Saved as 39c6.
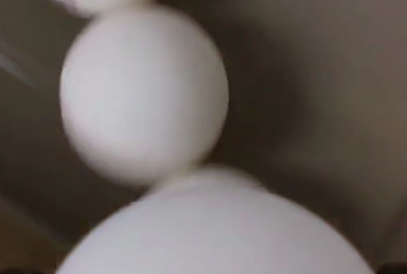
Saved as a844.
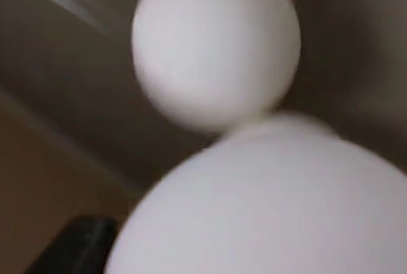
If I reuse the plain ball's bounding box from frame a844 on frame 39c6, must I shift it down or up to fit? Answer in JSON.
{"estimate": "down"}

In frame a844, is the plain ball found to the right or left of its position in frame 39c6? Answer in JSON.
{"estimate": "right"}

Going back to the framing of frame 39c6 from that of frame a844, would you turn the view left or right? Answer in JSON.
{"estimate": "right"}

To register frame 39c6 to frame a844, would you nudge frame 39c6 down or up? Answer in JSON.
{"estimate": "up"}

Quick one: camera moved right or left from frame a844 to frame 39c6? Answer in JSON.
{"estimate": "right"}

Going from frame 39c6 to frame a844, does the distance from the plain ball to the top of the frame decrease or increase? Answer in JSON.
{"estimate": "decrease"}

